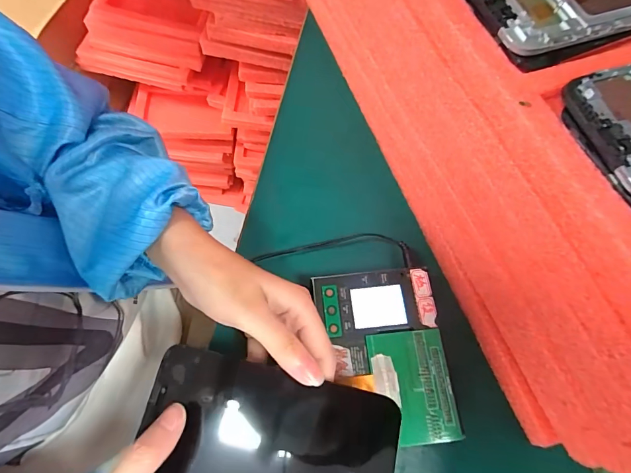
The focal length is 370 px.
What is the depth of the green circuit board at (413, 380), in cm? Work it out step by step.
Opposite edges: (400, 331), (427, 445)
Actual size ≈ 8.5 cm
Apparent size = sqrt((427 - 400)^2 + (445 - 331)^2) = 117 px
Distance = focal length * actual size / apparent size = 370 * 8.5 / 117 = 26.9 cm
